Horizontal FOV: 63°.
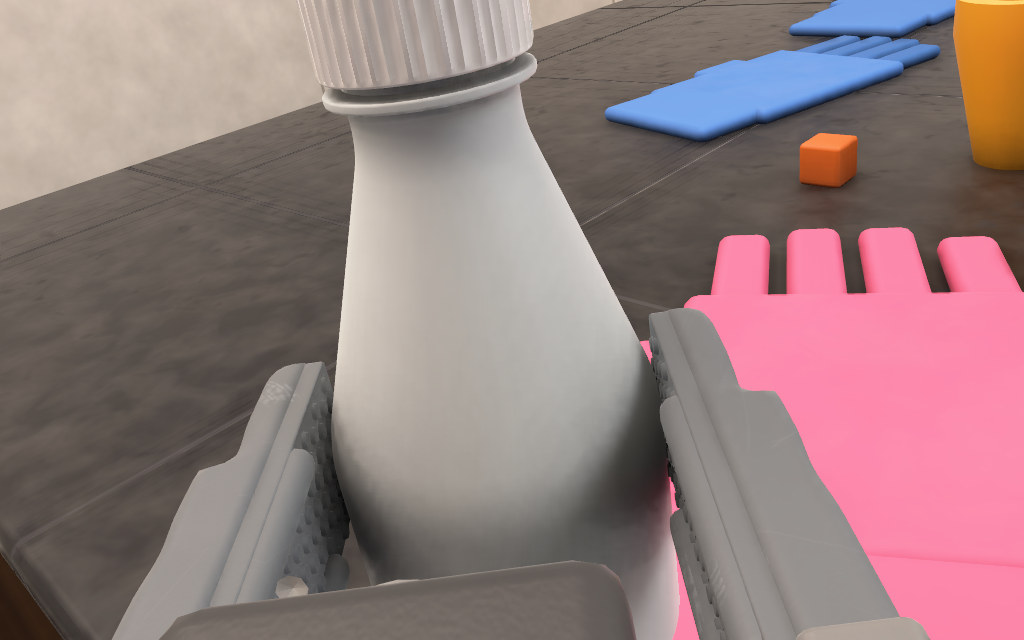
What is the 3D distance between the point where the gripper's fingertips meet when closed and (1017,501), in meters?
0.294

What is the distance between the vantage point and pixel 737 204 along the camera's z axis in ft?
2.422

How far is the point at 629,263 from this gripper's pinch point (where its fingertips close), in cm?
52.0

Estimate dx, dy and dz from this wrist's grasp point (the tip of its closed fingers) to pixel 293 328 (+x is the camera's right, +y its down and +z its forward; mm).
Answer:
(-169, -8, 498)

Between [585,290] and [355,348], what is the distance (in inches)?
1.45

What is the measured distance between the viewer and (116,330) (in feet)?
2.316

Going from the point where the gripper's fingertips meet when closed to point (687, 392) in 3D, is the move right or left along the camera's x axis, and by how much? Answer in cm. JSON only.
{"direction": "right", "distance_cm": 2.9}

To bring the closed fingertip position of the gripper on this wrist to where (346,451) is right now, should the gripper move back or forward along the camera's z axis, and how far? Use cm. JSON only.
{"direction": "back", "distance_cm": 2.2}

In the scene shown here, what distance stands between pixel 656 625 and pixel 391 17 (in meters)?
0.111

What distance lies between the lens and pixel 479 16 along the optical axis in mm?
107

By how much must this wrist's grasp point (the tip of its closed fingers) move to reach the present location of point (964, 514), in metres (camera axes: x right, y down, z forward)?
(0.191, 0.066, 0.190)

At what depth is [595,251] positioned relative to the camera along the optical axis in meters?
0.696

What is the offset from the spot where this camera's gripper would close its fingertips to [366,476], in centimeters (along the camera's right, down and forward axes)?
(-2.0, 1.0, -2.6)

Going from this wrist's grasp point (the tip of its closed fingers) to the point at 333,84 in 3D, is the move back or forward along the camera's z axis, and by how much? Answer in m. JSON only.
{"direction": "back", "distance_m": 0.044}

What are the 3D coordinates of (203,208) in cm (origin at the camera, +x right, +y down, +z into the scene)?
(-36.3, -13.1, 98.0)

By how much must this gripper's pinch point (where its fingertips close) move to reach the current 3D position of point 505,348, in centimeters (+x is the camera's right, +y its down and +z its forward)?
(0.2, -1.1, -3.7)

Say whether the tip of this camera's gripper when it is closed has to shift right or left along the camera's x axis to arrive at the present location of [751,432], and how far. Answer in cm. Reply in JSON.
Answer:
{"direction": "right", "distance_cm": 3.5}

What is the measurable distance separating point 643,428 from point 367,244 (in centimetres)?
5.3

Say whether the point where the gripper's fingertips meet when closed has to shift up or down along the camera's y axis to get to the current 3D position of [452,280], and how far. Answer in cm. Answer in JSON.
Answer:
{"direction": "up", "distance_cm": 2.1}

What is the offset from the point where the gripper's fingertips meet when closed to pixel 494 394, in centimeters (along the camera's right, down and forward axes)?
(0.0, -0.4, -3.6)
